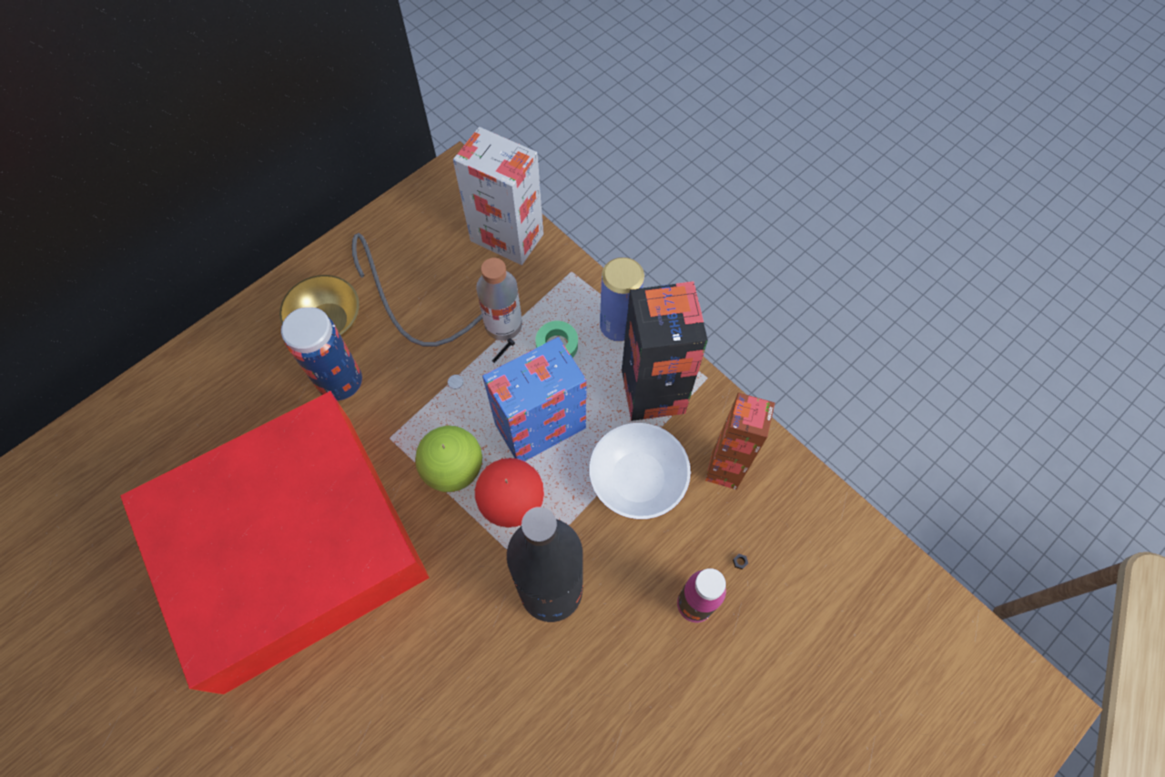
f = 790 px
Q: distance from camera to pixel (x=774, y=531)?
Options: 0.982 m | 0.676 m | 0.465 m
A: 0.982 m
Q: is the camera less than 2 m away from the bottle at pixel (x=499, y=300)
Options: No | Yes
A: Yes
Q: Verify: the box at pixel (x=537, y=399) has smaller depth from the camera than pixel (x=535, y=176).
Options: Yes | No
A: Yes
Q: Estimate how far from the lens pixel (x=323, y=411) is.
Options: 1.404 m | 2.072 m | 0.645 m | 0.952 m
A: 0.952 m
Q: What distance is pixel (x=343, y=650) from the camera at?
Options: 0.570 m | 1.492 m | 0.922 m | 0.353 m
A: 0.922 m
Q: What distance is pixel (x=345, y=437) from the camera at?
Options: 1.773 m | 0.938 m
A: 0.938 m
